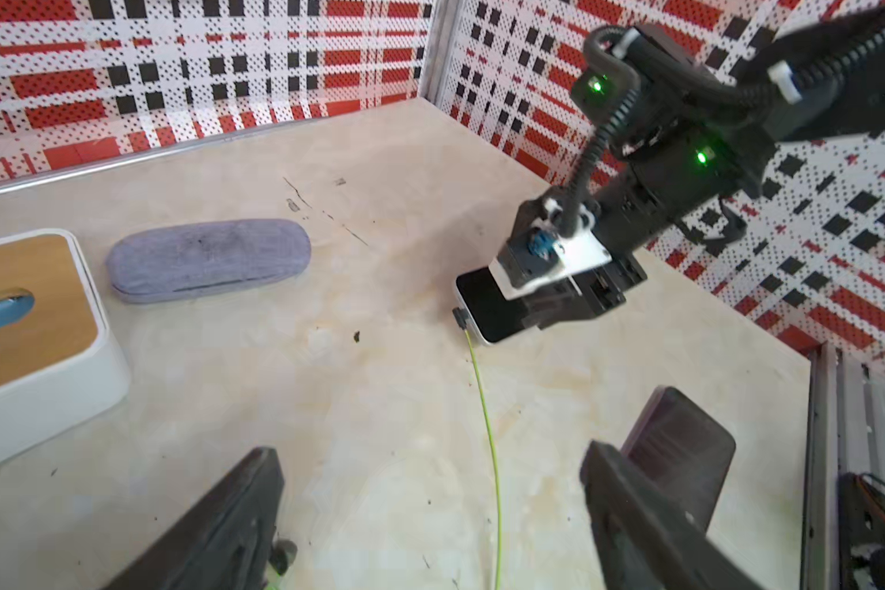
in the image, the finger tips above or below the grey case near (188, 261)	Below.
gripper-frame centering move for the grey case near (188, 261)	Left: 0.204 m and down: 0.071 m.
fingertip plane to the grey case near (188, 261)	0.226 m.
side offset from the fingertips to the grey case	Left: 0.204 m.
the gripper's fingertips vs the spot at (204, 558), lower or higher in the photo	Higher.
